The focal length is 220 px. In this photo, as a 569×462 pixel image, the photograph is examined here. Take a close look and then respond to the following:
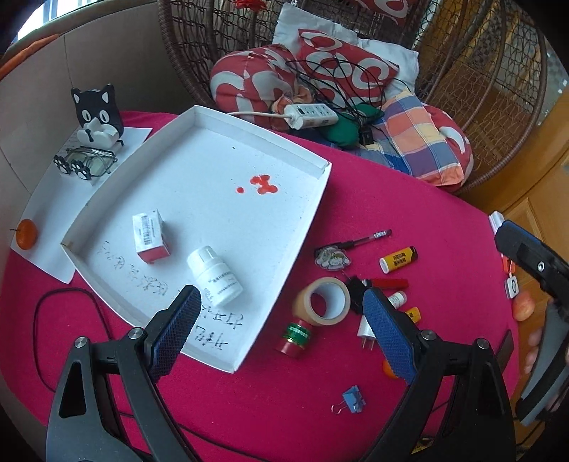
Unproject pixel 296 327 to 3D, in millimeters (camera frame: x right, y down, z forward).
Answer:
(15, 97, 209)

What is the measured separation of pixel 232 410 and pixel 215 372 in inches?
1.91

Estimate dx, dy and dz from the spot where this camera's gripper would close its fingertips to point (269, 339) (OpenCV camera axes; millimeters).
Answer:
(-13, 83, 88)

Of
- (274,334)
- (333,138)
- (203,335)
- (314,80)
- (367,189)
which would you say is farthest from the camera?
(314,80)

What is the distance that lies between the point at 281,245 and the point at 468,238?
46.6 centimetres

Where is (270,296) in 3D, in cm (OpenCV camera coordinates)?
(-1.2, 6.8, 22.6)

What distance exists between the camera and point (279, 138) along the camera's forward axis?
0.31 m

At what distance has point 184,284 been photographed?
221 millimetres

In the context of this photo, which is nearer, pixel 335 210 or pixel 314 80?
pixel 335 210

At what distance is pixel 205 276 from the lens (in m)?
0.20

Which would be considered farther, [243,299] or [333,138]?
[333,138]

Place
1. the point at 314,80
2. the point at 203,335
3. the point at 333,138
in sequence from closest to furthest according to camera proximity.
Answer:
the point at 203,335, the point at 333,138, the point at 314,80

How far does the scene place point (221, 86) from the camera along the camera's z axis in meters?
0.34

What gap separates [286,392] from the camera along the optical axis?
193mm

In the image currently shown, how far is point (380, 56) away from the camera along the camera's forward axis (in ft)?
1.83

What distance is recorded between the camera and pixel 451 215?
40.2 centimetres

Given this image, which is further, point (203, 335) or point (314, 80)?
point (314, 80)

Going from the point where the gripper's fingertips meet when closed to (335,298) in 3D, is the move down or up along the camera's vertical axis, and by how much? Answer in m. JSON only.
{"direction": "down", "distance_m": 0.038}

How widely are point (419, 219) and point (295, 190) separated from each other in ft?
0.83

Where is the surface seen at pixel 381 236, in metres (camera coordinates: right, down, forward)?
(0.157, 0.007, 0.320)

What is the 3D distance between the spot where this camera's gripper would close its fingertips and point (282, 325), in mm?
121

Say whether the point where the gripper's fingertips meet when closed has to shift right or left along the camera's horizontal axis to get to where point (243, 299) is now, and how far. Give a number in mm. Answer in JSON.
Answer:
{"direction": "left", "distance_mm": 42}

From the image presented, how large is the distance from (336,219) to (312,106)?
26.5 centimetres

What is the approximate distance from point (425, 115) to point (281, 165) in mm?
486

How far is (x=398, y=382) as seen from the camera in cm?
21.6

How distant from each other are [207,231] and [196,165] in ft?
0.37

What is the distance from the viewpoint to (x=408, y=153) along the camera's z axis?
1.540 ft
